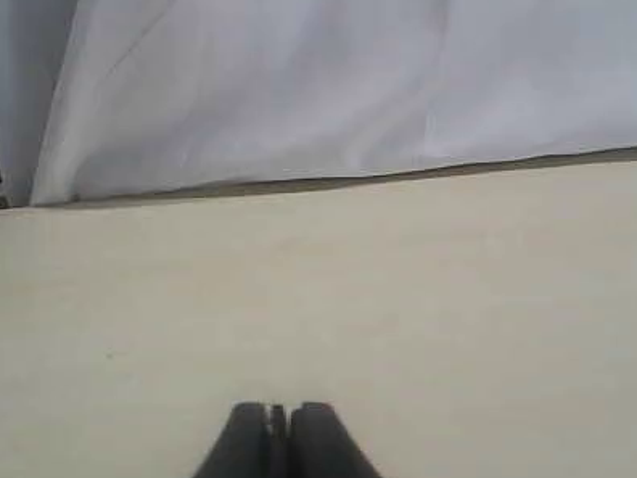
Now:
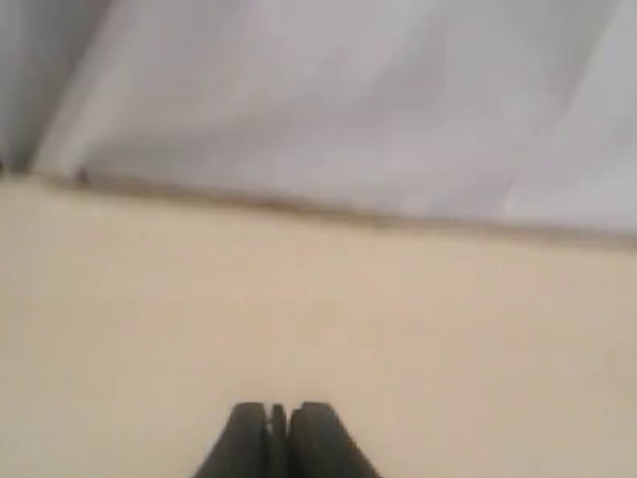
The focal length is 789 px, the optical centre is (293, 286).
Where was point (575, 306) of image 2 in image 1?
[492, 201]
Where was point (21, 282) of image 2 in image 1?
[30, 256]
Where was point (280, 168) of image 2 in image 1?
[236, 150]
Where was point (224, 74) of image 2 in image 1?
[178, 69]
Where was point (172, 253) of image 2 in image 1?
[155, 223]
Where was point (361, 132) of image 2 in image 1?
[294, 102]
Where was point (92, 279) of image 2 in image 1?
[89, 245]
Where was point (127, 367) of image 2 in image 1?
[126, 287]
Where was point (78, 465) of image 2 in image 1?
[91, 344]
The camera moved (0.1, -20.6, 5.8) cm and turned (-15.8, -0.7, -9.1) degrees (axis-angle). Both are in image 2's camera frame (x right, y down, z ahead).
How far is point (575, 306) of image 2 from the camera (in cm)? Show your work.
Same point in image 1: (492, 201)
Lens distortion: small
Without the rotation = (492, 201) rotated by (15.8, 0.7, 9.1) degrees = (546, 5)
Shift in y = 5 − 306 = -301 px
Pixels from centre = 5 − 286 = -281 px
Depth = (focal length × move down − pixels from centre × move ahead) ÷ shift = (789 × (-20.6) − (-281) × 5.8) ÷ (-301) = (-16253.4 − (-1629.8)) ÷ (-301) = -14623.6 ÷ (-301) = 48.6 cm
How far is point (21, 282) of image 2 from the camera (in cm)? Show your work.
Same point in image 1: (30, 256)
Lens distortion: small
Without the rotation = (30, 256) rotated by (15.8, 0.7, 9.1) degrees = (52, -12)
Shift in y = -12 − 282 = -294 px
Pixels from centre = -12 − 286 = -298 px
Depth = (focal length × move down − pixels from centre × move ahead) ÷ shift = (789 × (-20.6) − (-298) × 5.8) ÷ (-294) = (-16253.4 − (-1728.4)) ÷ (-294) = -14525 ÷ (-294) = 49.4 cm
